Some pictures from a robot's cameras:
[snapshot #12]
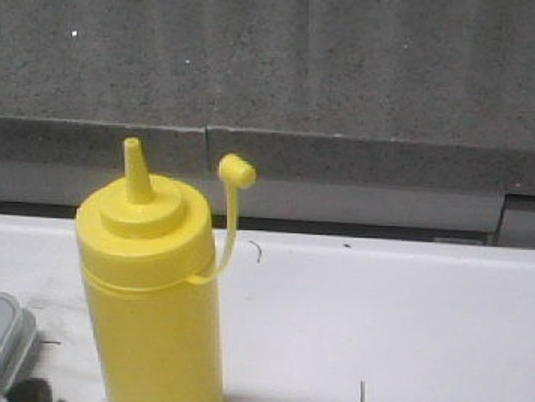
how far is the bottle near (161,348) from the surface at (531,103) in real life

36.9 centimetres.

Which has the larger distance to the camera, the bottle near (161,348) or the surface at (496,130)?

The surface at (496,130).

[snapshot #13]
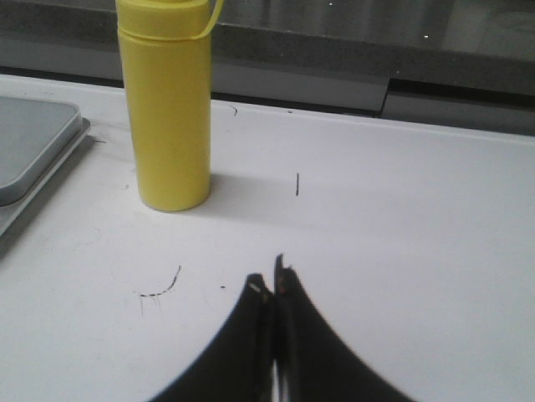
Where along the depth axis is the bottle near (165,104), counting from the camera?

28.5 centimetres.

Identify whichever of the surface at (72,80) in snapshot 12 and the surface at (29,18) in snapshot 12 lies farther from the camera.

The surface at (29,18) in snapshot 12.

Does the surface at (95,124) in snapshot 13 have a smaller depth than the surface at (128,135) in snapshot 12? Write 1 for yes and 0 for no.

1

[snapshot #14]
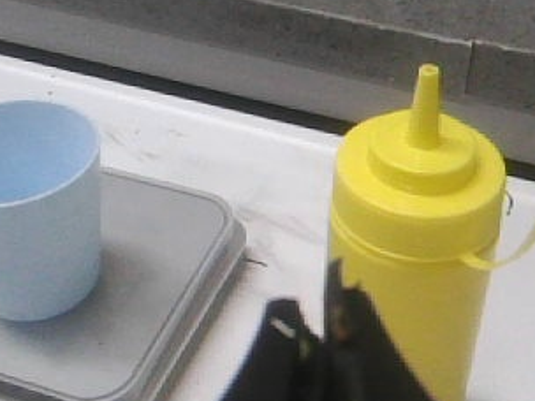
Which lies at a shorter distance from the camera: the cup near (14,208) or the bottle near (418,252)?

The bottle.

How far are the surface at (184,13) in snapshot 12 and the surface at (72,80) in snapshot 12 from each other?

16.0 centimetres.

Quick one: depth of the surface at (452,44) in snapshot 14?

50.8 centimetres.

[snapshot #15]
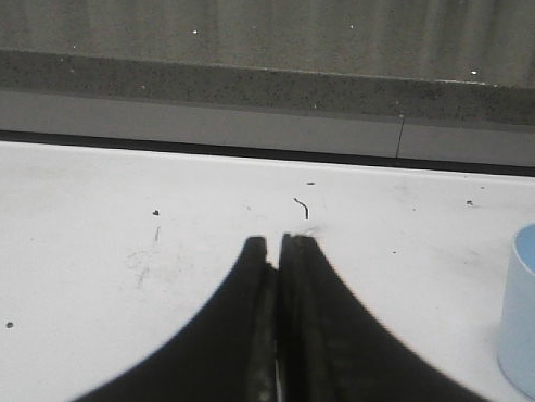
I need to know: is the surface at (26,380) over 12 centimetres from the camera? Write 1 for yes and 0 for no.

1

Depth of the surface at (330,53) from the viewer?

54.9 centimetres.

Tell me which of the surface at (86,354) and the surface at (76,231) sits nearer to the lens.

The surface at (86,354).

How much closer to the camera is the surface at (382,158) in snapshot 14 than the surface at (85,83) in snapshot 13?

24.2 centimetres.

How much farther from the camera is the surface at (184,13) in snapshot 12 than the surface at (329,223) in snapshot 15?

26.1 centimetres.

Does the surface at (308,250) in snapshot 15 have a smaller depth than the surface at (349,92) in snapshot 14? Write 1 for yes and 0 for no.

1

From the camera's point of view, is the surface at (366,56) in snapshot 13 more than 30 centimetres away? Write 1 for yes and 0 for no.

1

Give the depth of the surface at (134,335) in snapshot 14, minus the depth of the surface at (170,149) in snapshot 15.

-15.0 centimetres.

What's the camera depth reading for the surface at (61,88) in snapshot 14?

63.6 centimetres.

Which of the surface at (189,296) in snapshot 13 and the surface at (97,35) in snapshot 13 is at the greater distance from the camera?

The surface at (97,35) in snapshot 13.

